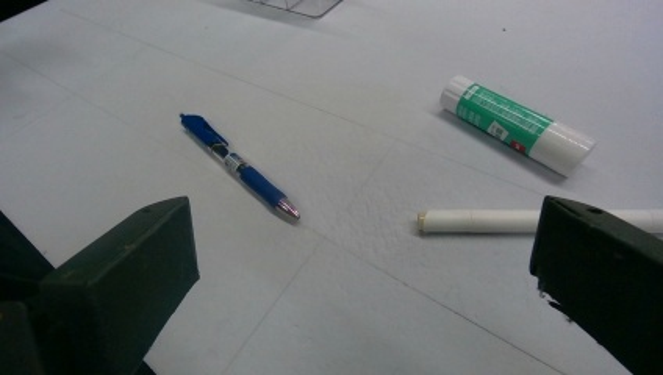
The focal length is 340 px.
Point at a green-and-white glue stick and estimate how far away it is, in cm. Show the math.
Location: (516, 122)
Opposite edges: (442, 89), (583, 160)
Apparent size = √((583 − 442)² + (160 − 89)²) = 158 px
Real size ≈ 9.8 cm
Distance = focal length × real size / apparent size = 340 × 9.8 / 158 = 21.1 cm
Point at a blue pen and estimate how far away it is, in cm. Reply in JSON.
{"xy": [238, 166], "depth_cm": 23.8}
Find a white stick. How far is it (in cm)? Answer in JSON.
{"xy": [476, 221], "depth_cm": 19.4}
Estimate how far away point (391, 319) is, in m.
0.176
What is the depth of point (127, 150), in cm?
27.4
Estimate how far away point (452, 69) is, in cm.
28.6
